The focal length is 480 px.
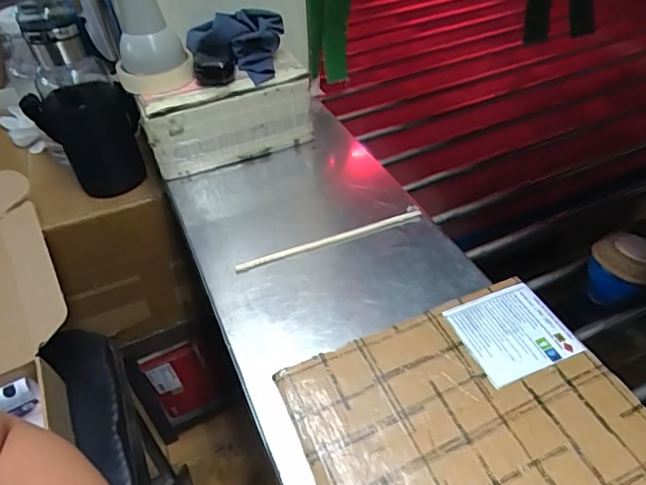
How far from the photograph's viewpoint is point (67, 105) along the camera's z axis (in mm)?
584

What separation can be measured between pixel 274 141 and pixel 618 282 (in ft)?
1.304

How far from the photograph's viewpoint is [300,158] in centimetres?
61.4

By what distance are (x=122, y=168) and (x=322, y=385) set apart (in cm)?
46.9

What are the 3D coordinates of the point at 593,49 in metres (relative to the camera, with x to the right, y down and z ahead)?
(0.490, -0.350, 0.862)

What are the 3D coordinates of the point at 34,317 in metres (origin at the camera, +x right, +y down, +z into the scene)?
(-0.347, 0.090, 0.574)

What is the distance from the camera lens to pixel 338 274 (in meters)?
0.448

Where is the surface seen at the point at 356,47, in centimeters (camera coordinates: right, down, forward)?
(6.7, -38.4, 94.0)

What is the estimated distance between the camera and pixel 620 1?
3.306 ft

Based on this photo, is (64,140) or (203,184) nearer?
(203,184)

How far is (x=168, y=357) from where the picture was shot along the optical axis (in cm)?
97.2

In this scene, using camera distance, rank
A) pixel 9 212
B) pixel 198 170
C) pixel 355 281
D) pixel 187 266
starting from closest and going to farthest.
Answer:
pixel 355 281 < pixel 198 170 < pixel 9 212 < pixel 187 266

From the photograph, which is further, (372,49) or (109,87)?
(372,49)

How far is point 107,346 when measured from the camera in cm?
66.4

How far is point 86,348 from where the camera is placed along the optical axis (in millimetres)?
647

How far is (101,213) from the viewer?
0.662 m

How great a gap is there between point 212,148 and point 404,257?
25.6 cm

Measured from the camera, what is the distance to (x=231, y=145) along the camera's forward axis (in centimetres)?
56.3

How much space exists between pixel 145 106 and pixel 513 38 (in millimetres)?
714

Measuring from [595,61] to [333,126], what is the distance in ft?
1.731

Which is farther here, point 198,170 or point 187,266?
point 187,266

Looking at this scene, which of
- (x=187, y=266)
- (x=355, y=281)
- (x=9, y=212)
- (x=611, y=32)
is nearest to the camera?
(x=355, y=281)
